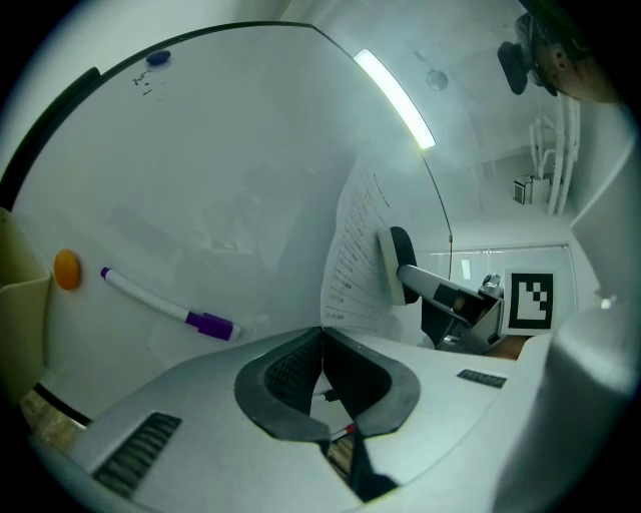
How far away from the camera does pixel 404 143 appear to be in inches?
14.03

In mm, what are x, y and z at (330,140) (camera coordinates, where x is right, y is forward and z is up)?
(16, 177, 157)

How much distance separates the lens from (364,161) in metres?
0.22

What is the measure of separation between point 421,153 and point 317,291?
26.99 inches

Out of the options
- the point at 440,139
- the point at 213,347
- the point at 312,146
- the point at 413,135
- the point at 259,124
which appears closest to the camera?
the point at 213,347

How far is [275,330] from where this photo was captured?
0.442ft

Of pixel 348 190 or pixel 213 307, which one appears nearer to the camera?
pixel 213 307

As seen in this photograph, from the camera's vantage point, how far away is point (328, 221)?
17.2 centimetres

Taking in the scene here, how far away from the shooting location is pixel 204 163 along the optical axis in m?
0.10

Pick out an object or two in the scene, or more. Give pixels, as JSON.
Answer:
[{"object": "orange magnet", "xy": [66, 269]}, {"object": "marker pen", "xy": [165, 305]}]

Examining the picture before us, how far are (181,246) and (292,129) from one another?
0.17 m

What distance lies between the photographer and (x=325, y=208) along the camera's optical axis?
0.17 metres

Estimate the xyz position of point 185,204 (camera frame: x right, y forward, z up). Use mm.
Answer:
(-103, 92, 40)

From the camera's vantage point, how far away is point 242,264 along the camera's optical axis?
11.9 centimetres

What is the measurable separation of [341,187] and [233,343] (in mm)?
208

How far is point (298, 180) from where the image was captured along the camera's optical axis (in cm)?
15.1

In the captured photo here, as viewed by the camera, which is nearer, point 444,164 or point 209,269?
point 209,269

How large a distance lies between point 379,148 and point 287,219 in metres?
0.26
